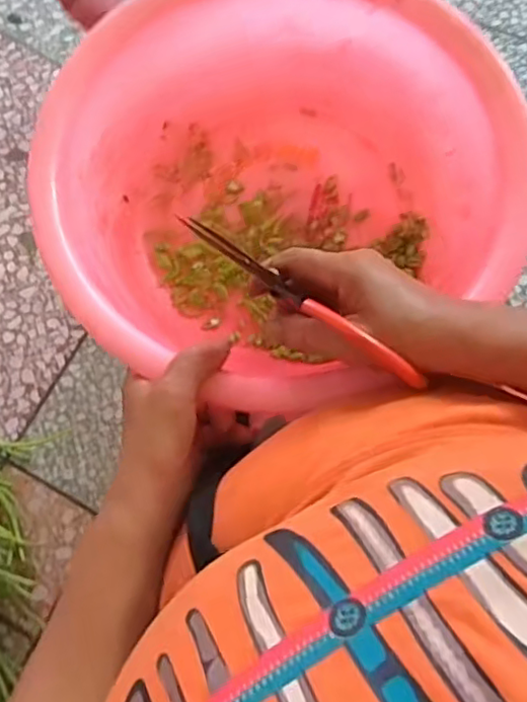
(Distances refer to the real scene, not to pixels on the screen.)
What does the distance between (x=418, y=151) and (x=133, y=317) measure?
0.966 feet

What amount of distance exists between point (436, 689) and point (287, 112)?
0.493 meters

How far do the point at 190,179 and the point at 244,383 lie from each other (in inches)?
9.80

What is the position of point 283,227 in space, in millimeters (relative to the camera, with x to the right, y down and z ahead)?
(18, -112, 547)

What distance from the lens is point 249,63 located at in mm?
546

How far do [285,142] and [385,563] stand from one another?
17.46 inches

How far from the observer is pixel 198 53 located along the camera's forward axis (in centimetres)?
53.5

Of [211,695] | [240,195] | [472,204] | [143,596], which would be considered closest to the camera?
[211,695]

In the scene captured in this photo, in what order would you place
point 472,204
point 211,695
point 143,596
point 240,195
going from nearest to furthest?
point 211,695 < point 143,596 < point 472,204 < point 240,195

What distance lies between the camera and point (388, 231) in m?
0.557

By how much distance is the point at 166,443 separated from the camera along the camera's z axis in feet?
1.254

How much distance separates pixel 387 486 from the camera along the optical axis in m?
0.274

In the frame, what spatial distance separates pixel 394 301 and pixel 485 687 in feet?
0.662

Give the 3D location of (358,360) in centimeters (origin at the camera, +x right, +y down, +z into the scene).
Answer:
(5.5, 0.3, 36.8)

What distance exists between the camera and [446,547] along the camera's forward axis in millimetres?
236

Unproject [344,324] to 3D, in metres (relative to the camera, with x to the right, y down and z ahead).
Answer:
(0.046, -0.017, 0.359)

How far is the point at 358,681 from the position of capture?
219mm

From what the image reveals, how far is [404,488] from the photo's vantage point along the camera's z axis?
0.268 meters

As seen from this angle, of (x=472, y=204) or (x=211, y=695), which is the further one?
(x=472, y=204)

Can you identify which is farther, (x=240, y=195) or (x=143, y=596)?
(x=240, y=195)

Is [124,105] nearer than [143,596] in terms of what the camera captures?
No

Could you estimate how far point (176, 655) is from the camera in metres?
0.260

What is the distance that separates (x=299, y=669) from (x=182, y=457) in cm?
17.8
